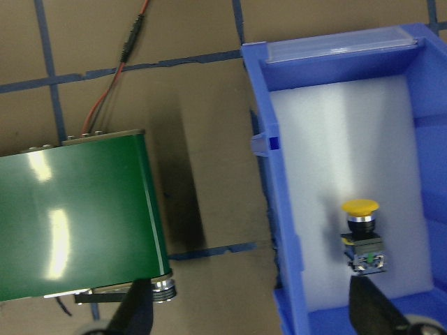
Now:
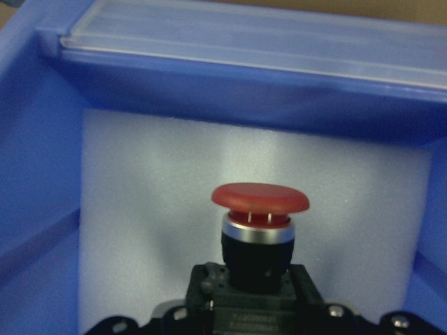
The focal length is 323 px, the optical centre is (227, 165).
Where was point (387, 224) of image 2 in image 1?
[397, 111]
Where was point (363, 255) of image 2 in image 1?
[391, 128]
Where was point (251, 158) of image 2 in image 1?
[332, 98]
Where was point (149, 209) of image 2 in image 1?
[293, 132]
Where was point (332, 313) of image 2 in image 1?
on the gripper
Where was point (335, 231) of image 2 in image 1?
[376, 120]
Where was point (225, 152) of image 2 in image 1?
[321, 98]
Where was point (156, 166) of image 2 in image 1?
[292, 112]
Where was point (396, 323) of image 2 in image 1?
on the gripper
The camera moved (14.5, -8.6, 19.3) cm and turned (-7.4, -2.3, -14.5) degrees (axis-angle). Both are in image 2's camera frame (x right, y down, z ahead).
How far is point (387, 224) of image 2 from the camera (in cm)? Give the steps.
Match in image 1: (397, 111)
Lens distortion: small
Corrected for the turn = (397, 111) rotated by (7.4, 2.3, 14.5) degrees = (432, 114)
Shift in y = 114 - 224 = -110 px
Pixels from centre = 114 - 165 = -51 px
Depth = (focal length * move down - pixels from centre * move ahead) / shift = (323 * (-8.6) - (-51) * 19.3) / (-110) = (-2777.8 - (-984.3)) / (-110) = -1793.5 / (-110) = 16.3 cm
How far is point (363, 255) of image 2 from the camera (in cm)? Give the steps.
Match in image 1: (391, 128)
Lens distortion: small
Corrected for the turn = (391, 128) rotated by (7.4, 2.3, 14.5) degrees = (420, 130)
Shift in y = 130 - 255 = -125 px
Pixels from centre = 130 - 165 = -35 px
Depth = (focal length * move down - pixels from centre * move ahead) / shift = (323 * (-8.6) - (-35) * 19.3) / (-125) = (-2777.8 - (-675.5)) / (-125) = -2102.3 / (-125) = 16.8 cm
